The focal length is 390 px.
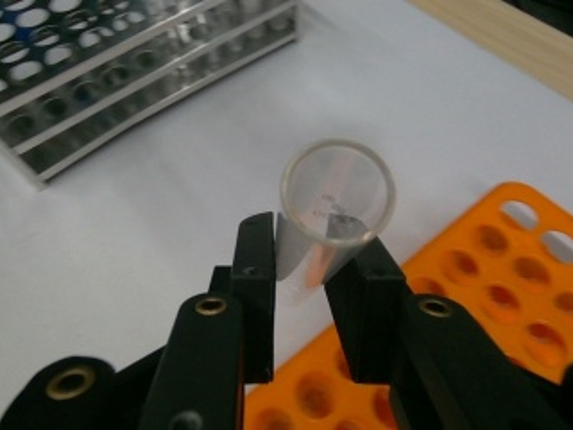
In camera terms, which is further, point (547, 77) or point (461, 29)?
point (461, 29)

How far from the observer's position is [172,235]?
24.9 cm

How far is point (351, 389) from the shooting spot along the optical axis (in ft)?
0.532

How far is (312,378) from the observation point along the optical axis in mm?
165

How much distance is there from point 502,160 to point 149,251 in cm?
24.6

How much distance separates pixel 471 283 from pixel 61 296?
22.9 centimetres

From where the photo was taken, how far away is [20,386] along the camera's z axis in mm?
205

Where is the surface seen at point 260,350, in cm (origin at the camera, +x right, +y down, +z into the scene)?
(-0.5, 2.7, 7.7)

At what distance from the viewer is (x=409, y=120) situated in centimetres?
29.5

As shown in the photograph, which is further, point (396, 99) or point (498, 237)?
point (396, 99)

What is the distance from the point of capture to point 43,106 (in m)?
0.246

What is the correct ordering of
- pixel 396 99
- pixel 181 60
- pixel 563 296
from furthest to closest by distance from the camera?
pixel 396 99
pixel 181 60
pixel 563 296

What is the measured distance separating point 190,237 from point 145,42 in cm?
14.3

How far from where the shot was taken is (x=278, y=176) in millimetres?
271

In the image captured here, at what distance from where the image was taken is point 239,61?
1.014 ft

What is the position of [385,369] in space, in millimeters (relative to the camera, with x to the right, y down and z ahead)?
(20, 32, 81)

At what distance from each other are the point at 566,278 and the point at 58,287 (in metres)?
0.275
